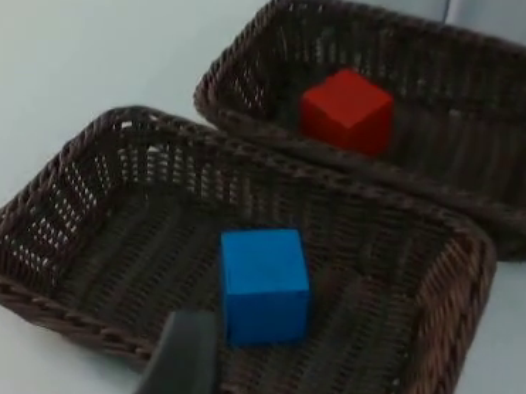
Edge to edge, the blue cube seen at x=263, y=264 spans 5.0 centimeters.
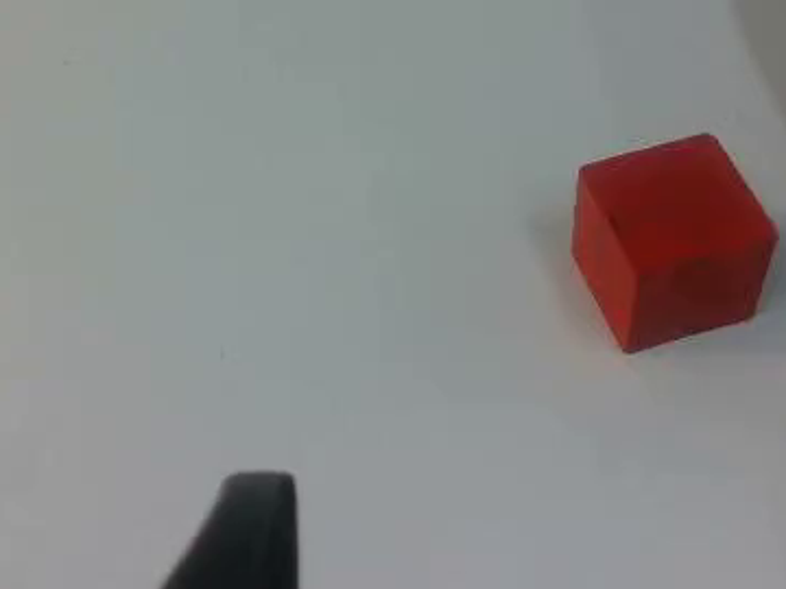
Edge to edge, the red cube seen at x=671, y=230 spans 6.9 centimeters.
